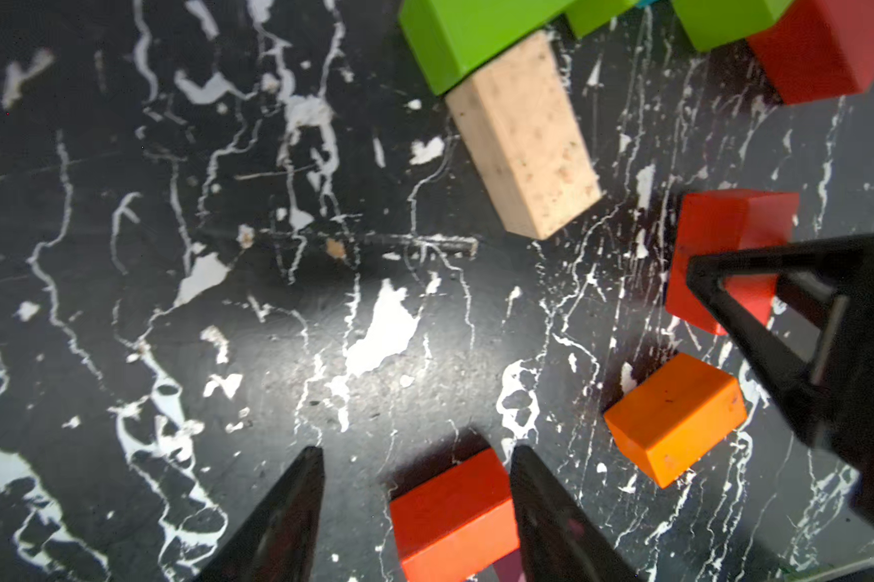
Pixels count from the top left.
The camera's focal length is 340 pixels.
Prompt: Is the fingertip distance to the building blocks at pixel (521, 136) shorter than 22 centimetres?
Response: yes

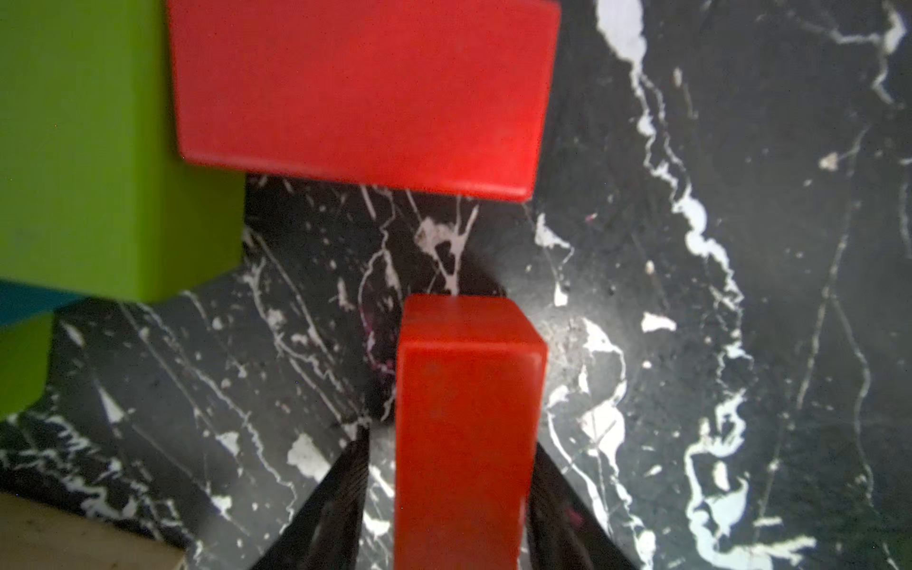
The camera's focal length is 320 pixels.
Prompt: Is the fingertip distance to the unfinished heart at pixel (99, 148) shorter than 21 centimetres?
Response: yes

